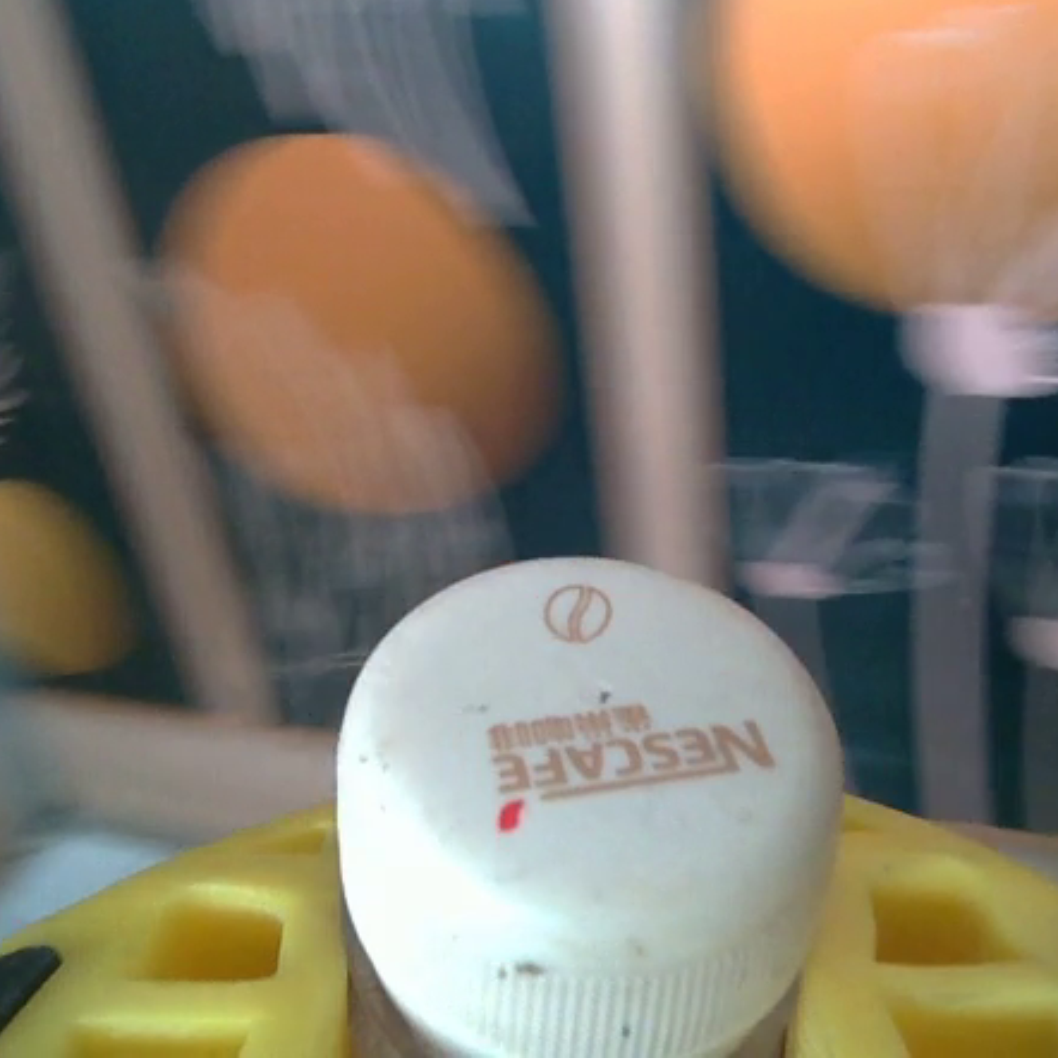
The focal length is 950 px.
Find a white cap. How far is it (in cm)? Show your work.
Location: (590, 759)
Endpoints: (338, 807), (838, 807)
Apparent size = 838 − 338 = 500 px
Actual size ≈ 3.4 cm
Distance from the camera = focal length × actual size ÷ apparent size = 950 × 3.4 ÷ 500 = 6.5 cm
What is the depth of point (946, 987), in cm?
5.8
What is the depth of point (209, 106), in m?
0.509
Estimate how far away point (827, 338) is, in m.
0.458
